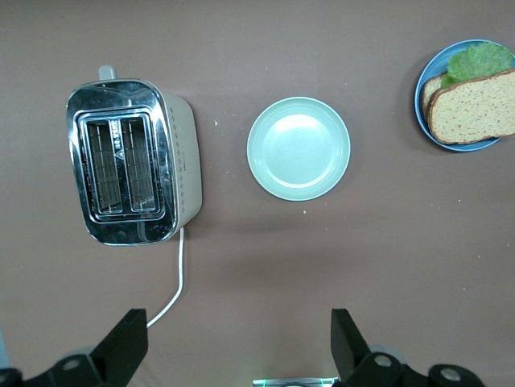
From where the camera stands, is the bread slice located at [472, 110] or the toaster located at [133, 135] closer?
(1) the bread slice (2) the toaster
2

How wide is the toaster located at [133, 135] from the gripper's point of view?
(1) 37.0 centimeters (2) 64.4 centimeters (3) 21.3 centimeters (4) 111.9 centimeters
3

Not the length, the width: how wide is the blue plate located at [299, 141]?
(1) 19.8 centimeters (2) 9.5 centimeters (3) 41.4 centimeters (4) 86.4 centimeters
1

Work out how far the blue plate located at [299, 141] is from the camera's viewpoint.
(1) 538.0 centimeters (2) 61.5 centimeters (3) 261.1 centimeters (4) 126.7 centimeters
2

